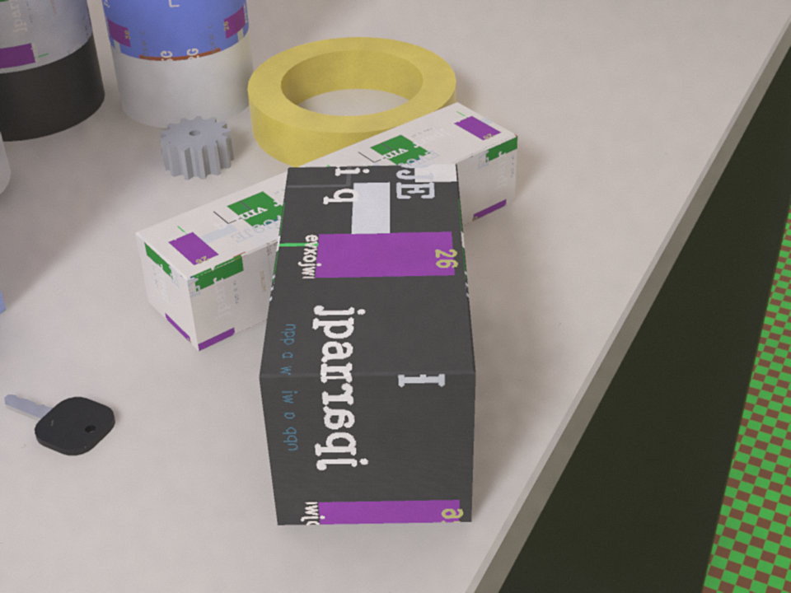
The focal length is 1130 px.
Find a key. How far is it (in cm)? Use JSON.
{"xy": [67, 422], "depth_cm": 43.0}
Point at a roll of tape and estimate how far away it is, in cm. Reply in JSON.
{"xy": [340, 72], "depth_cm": 64.1}
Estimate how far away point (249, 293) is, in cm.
46.8
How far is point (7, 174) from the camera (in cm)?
56.3
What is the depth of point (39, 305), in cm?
49.4
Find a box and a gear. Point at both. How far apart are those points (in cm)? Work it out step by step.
Box: at (370, 349), depth ≈ 35.8 cm
Gear: at (196, 147), depth ≈ 56.5 cm
Offset across the image ≈ 12.9 cm
Depth offset = 56.5 - 35.8 = 20.7 cm
Straight-line distance = √(offset across the image² + depth offset²) = √(12.9² + 20.7²) = 24.4 cm
